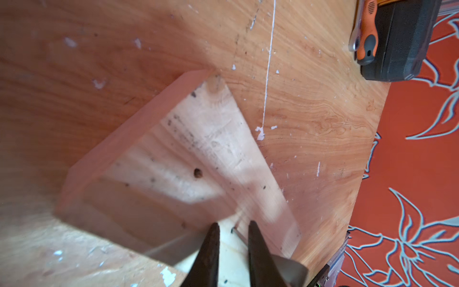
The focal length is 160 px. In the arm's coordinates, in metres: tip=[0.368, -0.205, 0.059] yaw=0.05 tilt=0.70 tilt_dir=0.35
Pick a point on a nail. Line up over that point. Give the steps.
Nail: at (235, 230)
Spot straight below the gripper: (226, 223)
Offset right in the picture ≈ 0.008 m
Offset up in the picture ≈ -0.009 m
Picture right, in the arm's axes = (cos(yaw), sin(yaw)) = (cos(0.05), sin(0.05)) = (0.999, 0.050)
Picture up, in the arm's axes = (-sin(yaw), cos(yaw)) = (-0.050, 0.999)
Move = offset right * picture right + offset up * picture up = 0.008 * (0.999, 0.050) + (-0.009) * (-0.050, 0.999) = (0.008, -0.009) m
New position = tip + move = (0.368, -0.205) + (0.008, -0.009) = (0.376, -0.214) m
Length of the move = sqrt(0.008^2 + (-0.009)^2) = 0.012 m
Lined up before the move (within 0.02 m)? 0.012 < 0.02, so yes
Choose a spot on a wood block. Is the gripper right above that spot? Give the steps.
Wood block: at (189, 139)
Spot straight below the gripper: (226, 223)
Offset right in the picture ≈ -0.019 m
Offset up in the picture ≈ 0.054 m
Picture right, in the arm's axes = (cos(yaw), sin(yaw)) = (cos(0.05), sin(0.05)) = (0.999, 0.050)
Picture up, in the arm's axes = (-sin(yaw), cos(yaw)) = (-0.050, 0.999)
Move = offset right * picture right + offset up * picture up = -0.019 * (0.999, 0.050) + 0.054 * (-0.050, 0.999) = (-0.022, 0.053) m
New position = tip + move = (0.368, -0.205) + (-0.022, 0.053) = (0.346, -0.152) m
Length of the move = sqrt((-0.022)^2 + 0.053^2) = 0.057 m
Lined up (within 0.02 m)? 0.057 >= 0.02, so no
